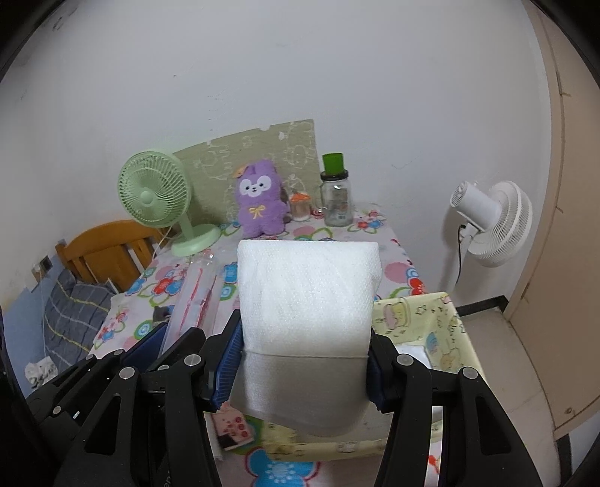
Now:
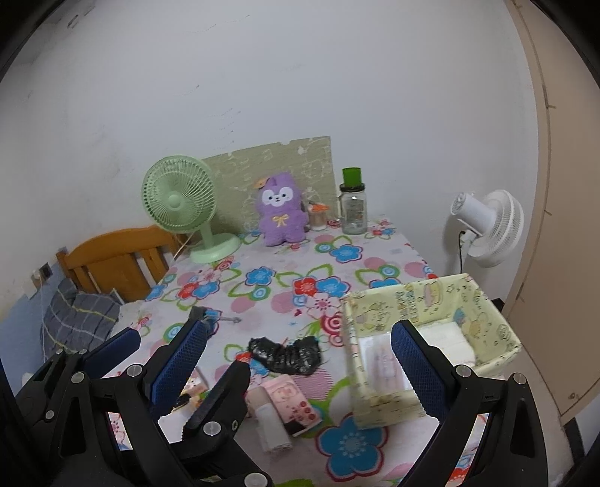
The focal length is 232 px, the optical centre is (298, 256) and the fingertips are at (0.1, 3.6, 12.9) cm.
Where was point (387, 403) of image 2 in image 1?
[286, 454]
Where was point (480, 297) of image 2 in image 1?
[457, 328]
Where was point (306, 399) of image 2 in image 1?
[243, 415]
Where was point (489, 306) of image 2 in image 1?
[464, 341]
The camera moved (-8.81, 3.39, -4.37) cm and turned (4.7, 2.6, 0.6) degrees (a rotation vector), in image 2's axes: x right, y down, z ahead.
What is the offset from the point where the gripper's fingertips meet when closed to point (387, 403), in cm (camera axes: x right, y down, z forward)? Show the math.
Match in image 1: (286, 454)
Lens distortion: too large to triangulate
Depth by eye ≈ 15.7 cm
Right of the camera ≈ 7.6 cm
Down from the camera ≈ 12.4 cm
From the fingertips = (right, down, depth) − fingertips = (7.6, 12.4, 15.7) − (0.1, 3.6, 12.9) = (7.5, 8.8, 2.8) cm
Between the fingers? no
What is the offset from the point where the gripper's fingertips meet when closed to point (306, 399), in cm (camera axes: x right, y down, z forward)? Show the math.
Match in image 1: (243, 415)
Lens distortion: too large to triangulate
Depth by eye ≈ 25.6 cm
Right of the camera ≈ 1.1 cm
Down from the camera ≈ 18.4 cm
From the fingertips = (right, down, depth) − fingertips = (1.1, 18.4, 25.6) − (0.1, 3.6, 12.9) = (1.0, 14.8, 12.7) cm
Between the fingers? no
